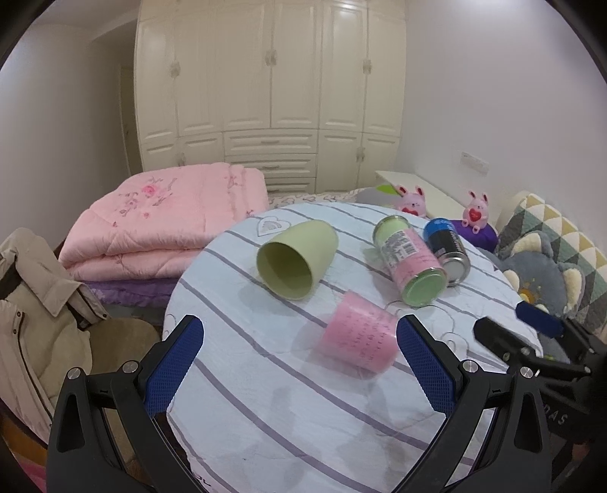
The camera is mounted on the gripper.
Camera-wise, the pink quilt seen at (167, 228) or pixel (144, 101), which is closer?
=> pink quilt seen at (167, 228)
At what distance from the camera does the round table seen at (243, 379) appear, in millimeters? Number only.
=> 188
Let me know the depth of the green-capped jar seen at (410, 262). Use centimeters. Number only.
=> 25.8
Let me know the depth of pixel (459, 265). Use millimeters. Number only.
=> 271
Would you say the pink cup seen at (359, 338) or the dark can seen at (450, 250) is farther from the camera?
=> dark can
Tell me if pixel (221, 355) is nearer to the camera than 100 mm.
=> No
